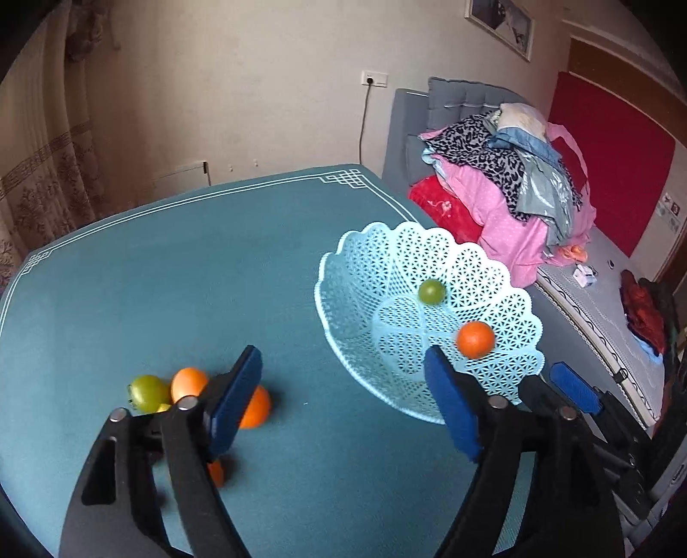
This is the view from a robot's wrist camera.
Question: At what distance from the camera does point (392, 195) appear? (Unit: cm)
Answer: 44.0 cm

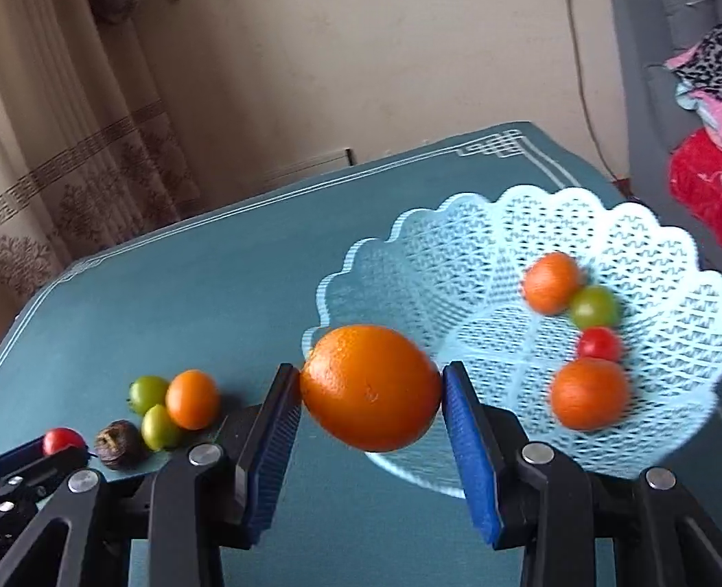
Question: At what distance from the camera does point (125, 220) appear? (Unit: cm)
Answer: 98.7 cm

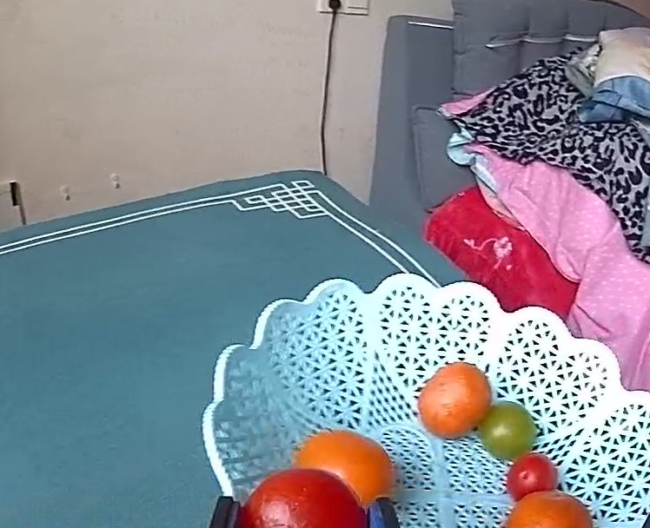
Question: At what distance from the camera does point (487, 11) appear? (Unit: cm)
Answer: 148.8 cm

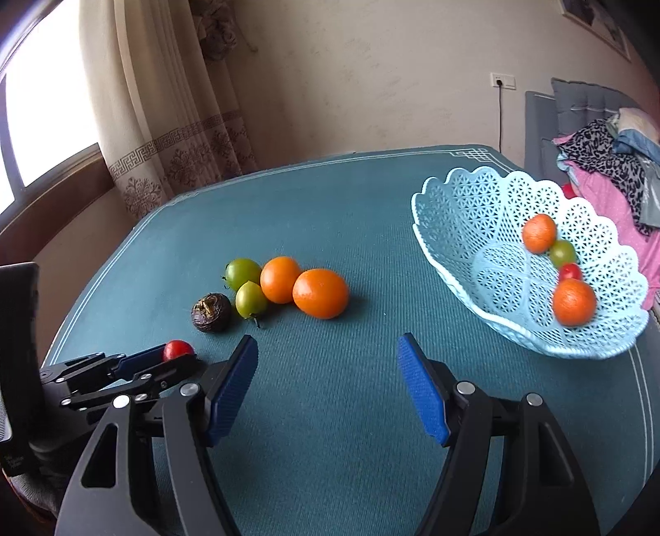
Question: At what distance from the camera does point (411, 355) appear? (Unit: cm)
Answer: 9.7 cm

